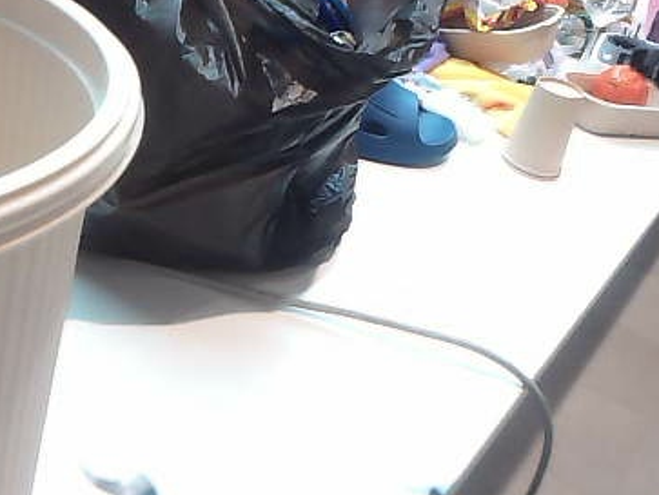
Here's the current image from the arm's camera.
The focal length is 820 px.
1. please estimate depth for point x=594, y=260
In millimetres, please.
around 809 millimetres
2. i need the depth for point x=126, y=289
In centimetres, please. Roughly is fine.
around 62 centimetres
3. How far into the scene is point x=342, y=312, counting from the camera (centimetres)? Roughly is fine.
around 64 centimetres
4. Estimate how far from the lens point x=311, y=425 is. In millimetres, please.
around 548 millimetres
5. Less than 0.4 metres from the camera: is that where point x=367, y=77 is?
no
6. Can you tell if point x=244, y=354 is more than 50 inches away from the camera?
no
